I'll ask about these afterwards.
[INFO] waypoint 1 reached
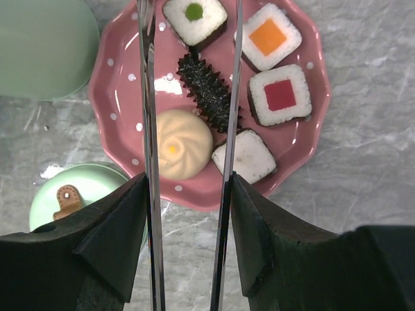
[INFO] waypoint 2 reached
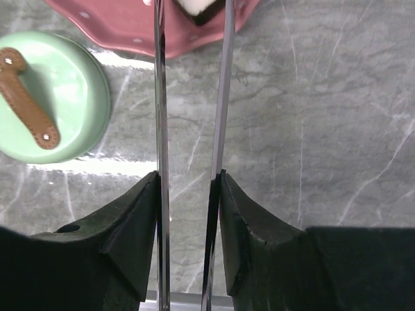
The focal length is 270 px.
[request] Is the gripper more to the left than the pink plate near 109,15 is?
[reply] No
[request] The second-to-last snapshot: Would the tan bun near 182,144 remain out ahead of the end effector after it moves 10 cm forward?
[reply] No
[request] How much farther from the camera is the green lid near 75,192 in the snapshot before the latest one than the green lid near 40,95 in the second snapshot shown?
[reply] 3.1 cm
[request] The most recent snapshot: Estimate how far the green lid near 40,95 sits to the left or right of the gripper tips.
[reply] Left: 11.6 cm
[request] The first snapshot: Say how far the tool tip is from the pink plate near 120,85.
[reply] 13.4 cm
